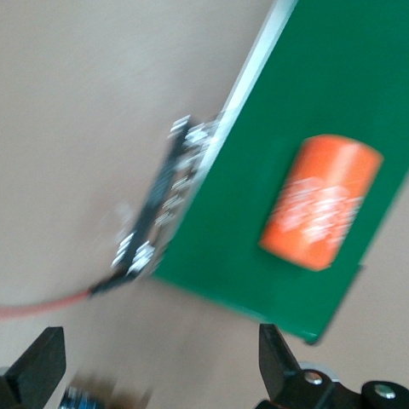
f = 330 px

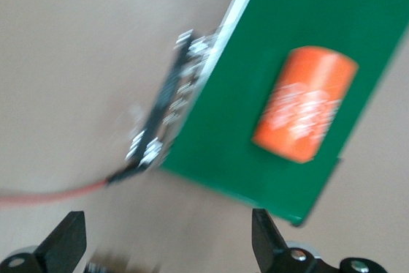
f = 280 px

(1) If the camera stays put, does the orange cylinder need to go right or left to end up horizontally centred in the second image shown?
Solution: Left.
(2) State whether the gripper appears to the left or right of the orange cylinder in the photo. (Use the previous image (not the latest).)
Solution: Left.
